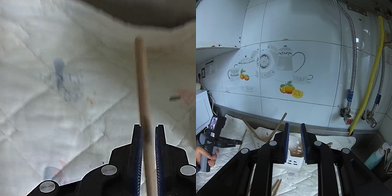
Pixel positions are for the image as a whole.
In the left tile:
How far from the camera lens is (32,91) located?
8.57 inches

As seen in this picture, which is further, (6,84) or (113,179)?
(6,84)

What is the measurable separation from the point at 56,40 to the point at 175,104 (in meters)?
0.161

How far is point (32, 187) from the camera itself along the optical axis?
0.556ft

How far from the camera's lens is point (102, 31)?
0.220 metres

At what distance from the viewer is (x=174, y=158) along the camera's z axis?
0.081 metres

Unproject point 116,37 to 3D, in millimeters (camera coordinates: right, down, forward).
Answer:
(19, -69, 223)

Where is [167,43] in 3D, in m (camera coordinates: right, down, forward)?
(0.082, -0.065, 0.222)

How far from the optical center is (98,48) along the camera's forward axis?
9.70 inches

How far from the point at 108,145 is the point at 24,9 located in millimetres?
173

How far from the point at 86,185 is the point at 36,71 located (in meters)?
0.182

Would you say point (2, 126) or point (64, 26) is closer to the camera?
point (2, 126)

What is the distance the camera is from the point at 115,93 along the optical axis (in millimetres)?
224

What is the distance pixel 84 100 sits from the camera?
217 millimetres

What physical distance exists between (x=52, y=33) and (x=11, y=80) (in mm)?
73

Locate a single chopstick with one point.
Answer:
(141, 78)

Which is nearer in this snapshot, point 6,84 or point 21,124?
point 21,124

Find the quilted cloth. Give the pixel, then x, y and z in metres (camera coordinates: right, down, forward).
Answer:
(25, 78), at (-0.087, -0.021, 0.225)

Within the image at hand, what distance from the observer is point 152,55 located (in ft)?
0.821
